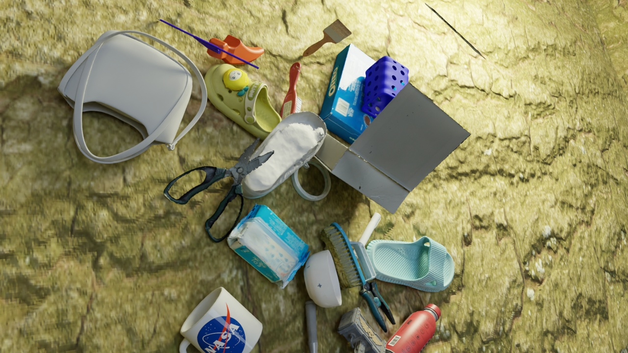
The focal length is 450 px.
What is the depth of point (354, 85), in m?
1.065
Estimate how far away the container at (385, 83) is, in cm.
103.8
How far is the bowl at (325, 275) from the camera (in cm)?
84.1
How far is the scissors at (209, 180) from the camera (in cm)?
78.8
